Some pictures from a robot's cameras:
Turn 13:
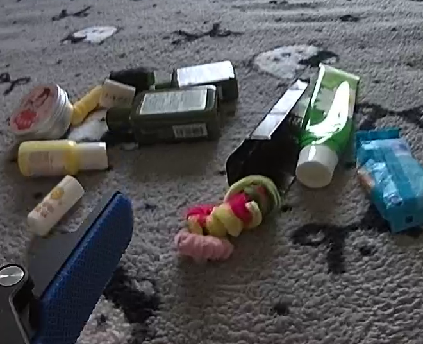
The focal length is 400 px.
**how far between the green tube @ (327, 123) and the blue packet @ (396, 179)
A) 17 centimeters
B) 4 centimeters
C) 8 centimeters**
C)

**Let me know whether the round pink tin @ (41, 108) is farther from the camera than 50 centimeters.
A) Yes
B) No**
B)

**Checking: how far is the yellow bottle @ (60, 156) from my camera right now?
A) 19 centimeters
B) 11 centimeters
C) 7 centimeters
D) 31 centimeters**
D)

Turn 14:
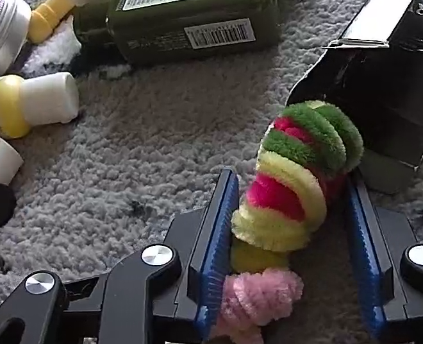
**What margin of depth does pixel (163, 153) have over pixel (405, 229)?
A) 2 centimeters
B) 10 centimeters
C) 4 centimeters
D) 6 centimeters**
D)

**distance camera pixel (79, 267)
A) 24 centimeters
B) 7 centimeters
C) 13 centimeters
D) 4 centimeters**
C)

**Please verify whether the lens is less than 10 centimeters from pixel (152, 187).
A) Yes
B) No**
B)

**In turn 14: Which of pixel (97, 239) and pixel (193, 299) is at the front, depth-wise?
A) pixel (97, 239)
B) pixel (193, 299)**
B)

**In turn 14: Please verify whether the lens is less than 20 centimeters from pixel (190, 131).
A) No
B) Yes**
B)

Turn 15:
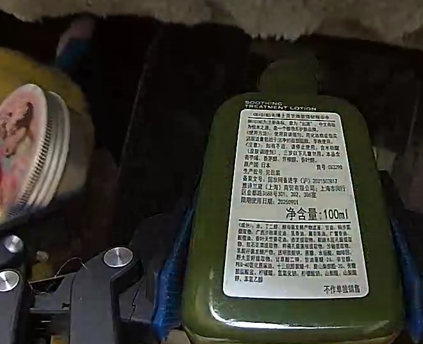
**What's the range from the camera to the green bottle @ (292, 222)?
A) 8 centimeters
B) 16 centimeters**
A)

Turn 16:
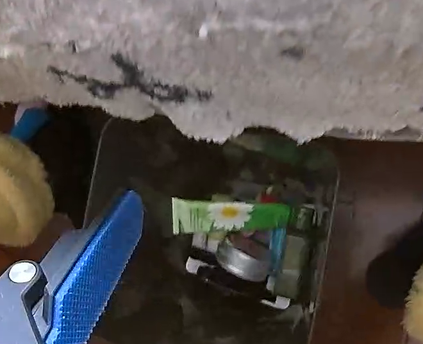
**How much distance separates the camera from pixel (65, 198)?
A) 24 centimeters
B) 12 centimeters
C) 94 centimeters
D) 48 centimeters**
D)

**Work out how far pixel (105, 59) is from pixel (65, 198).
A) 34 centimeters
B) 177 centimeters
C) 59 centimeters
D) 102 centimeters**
A)

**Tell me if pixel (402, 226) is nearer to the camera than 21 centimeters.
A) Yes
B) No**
B)

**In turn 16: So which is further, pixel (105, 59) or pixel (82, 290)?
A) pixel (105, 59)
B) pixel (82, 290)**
A)

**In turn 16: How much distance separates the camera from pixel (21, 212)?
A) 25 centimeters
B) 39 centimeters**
B)

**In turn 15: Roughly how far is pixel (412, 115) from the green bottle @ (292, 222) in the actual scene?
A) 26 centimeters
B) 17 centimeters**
B)

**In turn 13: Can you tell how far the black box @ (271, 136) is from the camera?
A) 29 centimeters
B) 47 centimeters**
A)

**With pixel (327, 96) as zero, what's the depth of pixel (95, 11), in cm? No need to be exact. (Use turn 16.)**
-2 centimeters

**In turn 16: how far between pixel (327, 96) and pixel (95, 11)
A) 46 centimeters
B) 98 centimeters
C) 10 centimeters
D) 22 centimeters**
C)

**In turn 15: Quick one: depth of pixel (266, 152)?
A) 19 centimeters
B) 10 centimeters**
B)

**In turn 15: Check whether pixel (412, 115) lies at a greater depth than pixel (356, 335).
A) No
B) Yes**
B)

